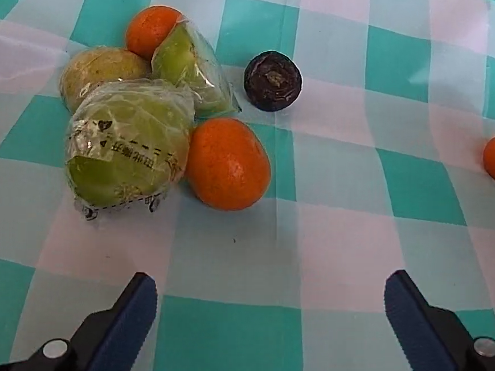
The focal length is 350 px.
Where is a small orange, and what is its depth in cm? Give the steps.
Pixel: (227, 170)
Edges: (199, 126), (251, 204)
Size in pixels = sqrt((251 - 199)**2 + (204 - 126)**2) = 94 px
Real size ~ 4.0 cm
Distance from the camera = focal length * real size / size in pixels = 350 * 4.0 / 94 = 14.9 cm
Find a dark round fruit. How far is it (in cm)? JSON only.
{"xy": [271, 77], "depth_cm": 21.4}
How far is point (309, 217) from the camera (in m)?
0.173
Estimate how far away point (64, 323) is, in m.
0.110
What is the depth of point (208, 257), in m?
0.146
